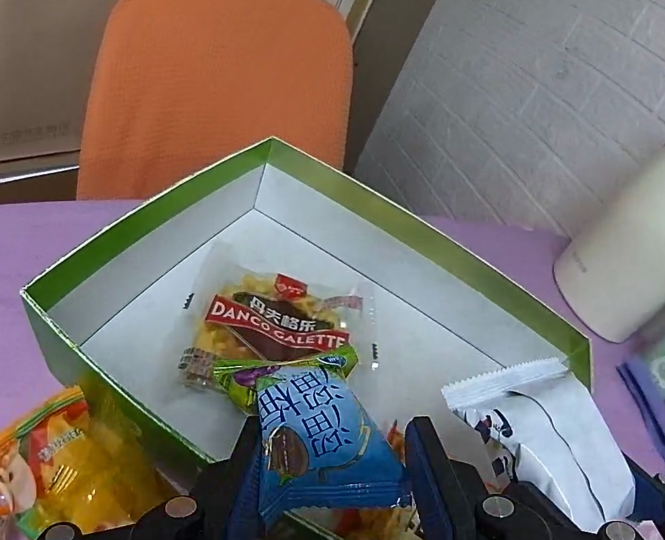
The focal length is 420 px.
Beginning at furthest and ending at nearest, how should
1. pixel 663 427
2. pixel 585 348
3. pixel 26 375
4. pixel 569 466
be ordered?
1. pixel 663 427
2. pixel 585 348
3. pixel 26 375
4. pixel 569 466

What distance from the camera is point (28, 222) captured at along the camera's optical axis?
0.252m

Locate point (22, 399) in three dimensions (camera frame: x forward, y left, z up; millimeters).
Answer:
(172, 168, -63)

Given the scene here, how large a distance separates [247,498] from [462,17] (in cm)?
90.1

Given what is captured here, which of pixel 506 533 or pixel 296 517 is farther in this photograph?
pixel 296 517

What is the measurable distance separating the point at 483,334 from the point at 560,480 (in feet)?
0.614

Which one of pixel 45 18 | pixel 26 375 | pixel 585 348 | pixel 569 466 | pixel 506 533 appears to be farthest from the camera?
pixel 45 18

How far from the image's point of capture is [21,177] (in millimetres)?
514

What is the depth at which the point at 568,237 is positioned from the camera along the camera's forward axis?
1.760 feet

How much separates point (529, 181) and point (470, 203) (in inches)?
5.43

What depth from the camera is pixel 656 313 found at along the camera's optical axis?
14.15 inches

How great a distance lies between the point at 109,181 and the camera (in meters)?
0.488

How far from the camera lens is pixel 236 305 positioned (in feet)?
0.727

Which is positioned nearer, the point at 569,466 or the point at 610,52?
the point at 569,466

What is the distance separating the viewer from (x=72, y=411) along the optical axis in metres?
0.158

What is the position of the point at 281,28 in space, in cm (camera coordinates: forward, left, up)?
(49.4, 6.9, 32.7)

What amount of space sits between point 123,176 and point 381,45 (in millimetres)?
660

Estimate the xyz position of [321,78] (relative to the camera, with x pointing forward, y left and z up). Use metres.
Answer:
(0.548, 0.016, 0.271)

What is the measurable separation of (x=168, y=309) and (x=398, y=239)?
0.530ft

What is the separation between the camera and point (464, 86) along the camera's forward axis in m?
0.730

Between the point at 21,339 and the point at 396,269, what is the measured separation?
25.9 cm

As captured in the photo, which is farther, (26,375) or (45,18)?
(45,18)

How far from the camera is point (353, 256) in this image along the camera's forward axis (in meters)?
0.318
